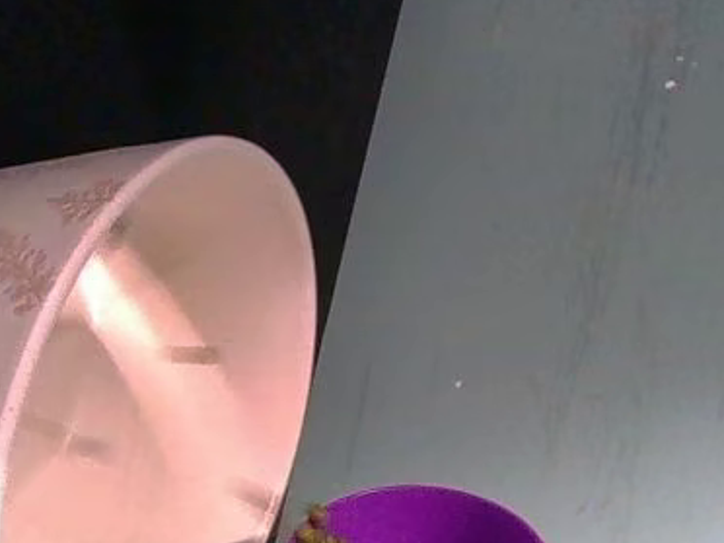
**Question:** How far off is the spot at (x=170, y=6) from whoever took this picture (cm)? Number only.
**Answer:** 27.1

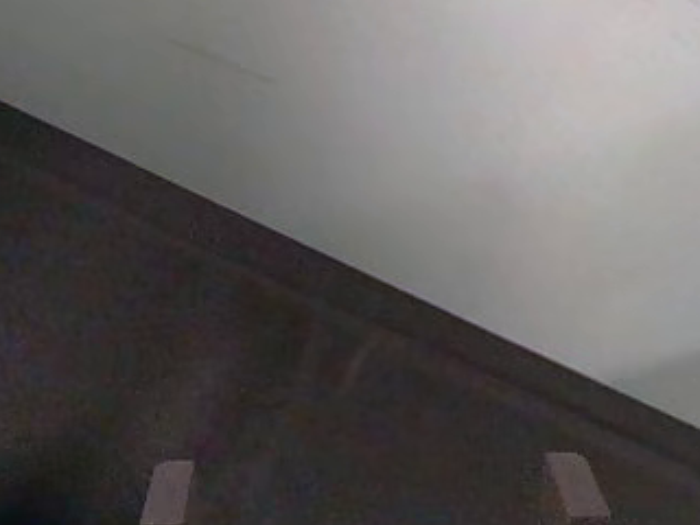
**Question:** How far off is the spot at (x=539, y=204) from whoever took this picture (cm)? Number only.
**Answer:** 70.6

